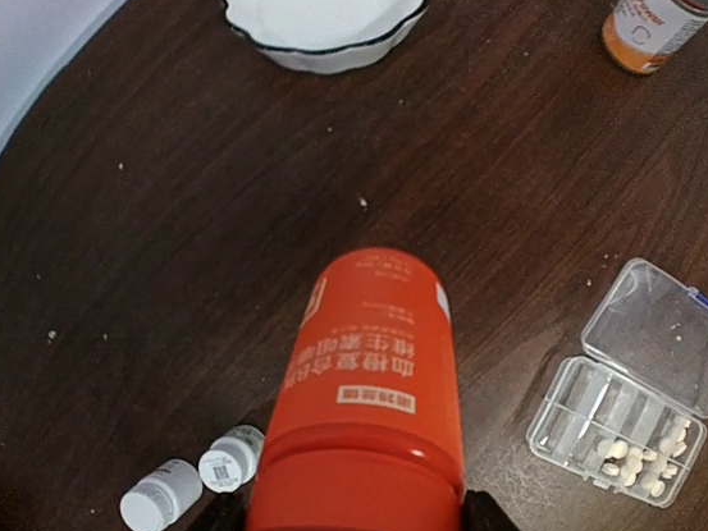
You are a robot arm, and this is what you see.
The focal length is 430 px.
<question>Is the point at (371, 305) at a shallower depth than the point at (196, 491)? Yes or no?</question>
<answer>yes</answer>
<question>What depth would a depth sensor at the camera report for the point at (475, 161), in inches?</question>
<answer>10.2</answer>
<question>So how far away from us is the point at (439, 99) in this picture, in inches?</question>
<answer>10.4</answer>
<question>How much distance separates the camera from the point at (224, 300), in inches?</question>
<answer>10.3</answer>
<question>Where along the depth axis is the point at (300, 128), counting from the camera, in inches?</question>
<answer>10.6</answer>
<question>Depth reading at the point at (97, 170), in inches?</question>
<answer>11.1</answer>
